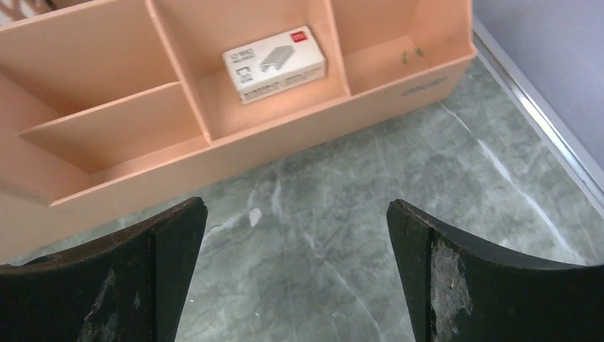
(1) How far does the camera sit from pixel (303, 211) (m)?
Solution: around 0.189m
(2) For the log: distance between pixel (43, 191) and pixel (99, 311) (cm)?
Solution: around 10.6cm
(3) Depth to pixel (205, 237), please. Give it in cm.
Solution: around 18.3cm
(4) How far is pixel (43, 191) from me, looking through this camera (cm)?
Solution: around 14.6cm
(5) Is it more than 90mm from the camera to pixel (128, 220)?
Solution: yes
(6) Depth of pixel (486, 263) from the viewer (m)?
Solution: around 0.066m
